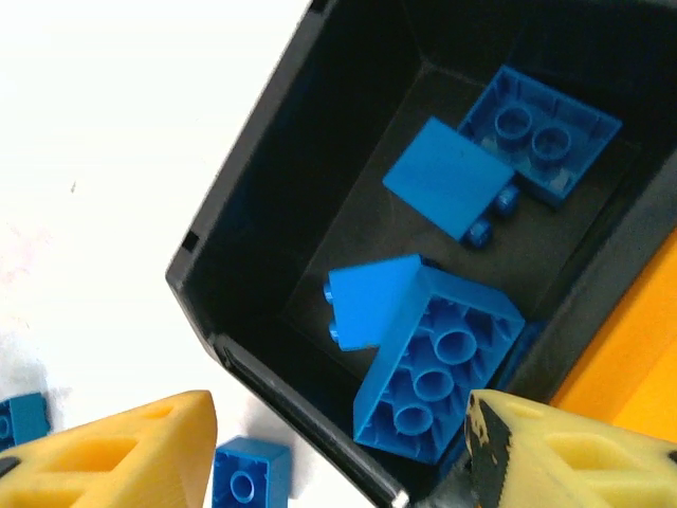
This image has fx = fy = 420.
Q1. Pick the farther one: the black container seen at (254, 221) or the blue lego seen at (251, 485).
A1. the blue lego

